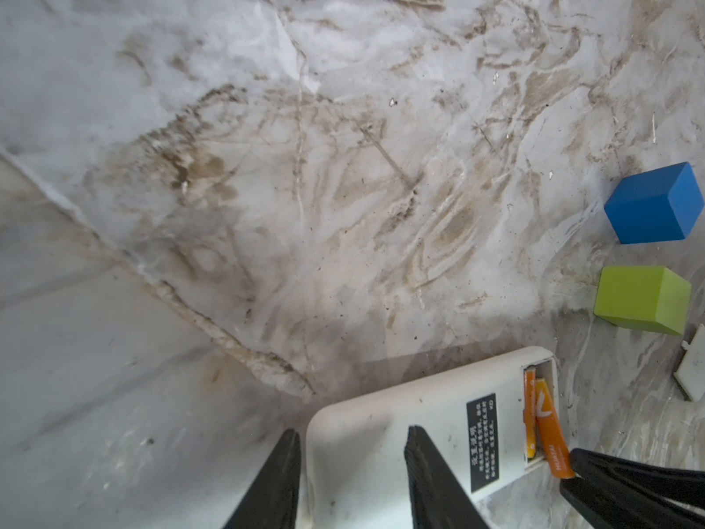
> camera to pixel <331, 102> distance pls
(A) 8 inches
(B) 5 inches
B
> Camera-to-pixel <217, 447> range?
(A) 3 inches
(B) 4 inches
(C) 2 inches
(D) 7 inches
B
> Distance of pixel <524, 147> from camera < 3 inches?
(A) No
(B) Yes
A
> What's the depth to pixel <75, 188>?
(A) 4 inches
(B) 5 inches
A
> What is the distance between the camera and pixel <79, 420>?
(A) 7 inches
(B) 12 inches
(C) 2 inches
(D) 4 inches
D
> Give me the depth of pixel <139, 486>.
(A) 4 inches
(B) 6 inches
A
